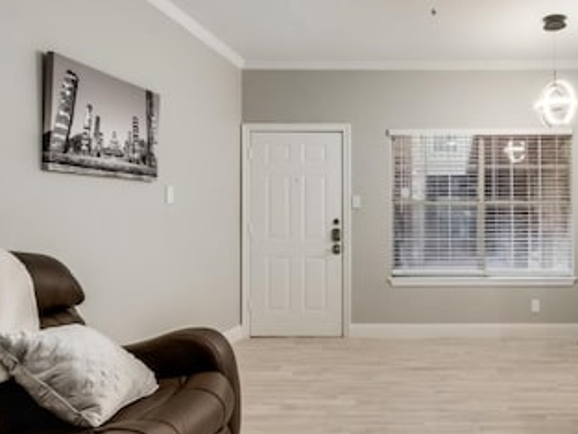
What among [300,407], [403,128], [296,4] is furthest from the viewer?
[403,128]

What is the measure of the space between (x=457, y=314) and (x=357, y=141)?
1.95m

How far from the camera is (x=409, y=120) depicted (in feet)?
16.8

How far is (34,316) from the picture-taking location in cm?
218

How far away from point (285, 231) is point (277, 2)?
7.24 feet

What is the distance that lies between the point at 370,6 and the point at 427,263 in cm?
248

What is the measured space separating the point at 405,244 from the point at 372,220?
410mm

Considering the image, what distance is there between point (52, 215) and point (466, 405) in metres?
2.54

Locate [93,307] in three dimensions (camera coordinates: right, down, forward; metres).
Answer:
(-1.05, 0.51, 3.28)

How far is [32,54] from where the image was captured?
2.89 m

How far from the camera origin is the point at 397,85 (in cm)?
515

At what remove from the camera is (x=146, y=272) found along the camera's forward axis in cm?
382

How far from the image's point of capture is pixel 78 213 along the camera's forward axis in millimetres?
3198

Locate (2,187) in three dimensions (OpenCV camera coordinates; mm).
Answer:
(-1243, -129, 2724)

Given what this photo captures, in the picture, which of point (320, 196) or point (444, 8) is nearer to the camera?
point (444, 8)

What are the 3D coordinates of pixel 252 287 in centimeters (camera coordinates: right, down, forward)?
(-32, 70, 544)

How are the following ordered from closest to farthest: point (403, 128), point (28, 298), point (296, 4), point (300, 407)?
point (28, 298) < point (300, 407) < point (296, 4) < point (403, 128)

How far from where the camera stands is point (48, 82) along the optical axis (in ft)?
9.65

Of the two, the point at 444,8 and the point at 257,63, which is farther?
the point at 257,63

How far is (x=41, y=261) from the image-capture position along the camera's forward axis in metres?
2.42

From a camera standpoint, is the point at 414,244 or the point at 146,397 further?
the point at 414,244

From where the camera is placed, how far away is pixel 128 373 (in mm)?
2145

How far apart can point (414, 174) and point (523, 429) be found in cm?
293
